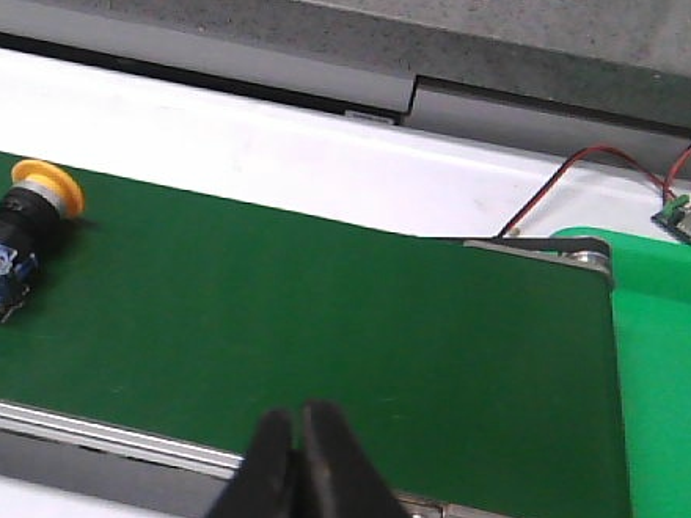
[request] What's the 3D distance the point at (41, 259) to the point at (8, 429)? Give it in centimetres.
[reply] It's about 8.8 centimetres.
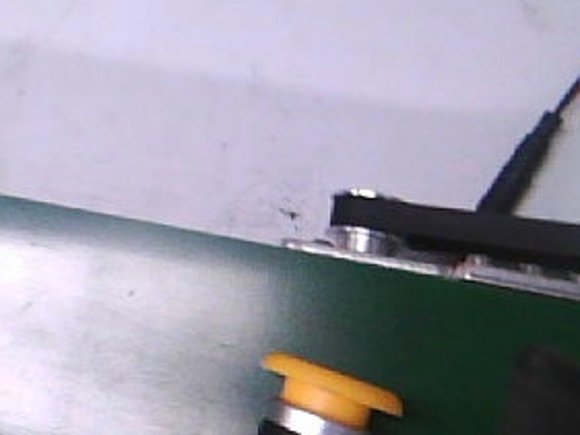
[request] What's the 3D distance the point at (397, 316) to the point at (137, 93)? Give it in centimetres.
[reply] It's about 14.5 centimetres.
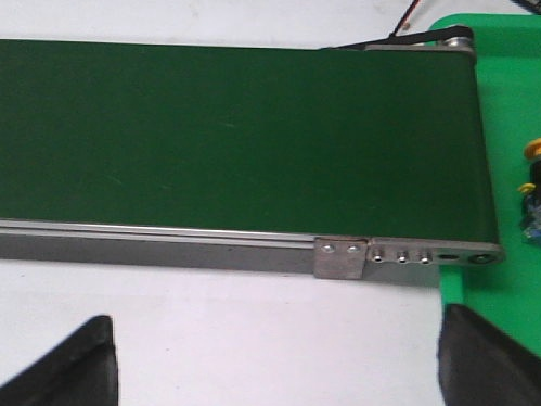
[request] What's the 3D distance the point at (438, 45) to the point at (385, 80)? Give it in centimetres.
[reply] It's about 5.1 centimetres.
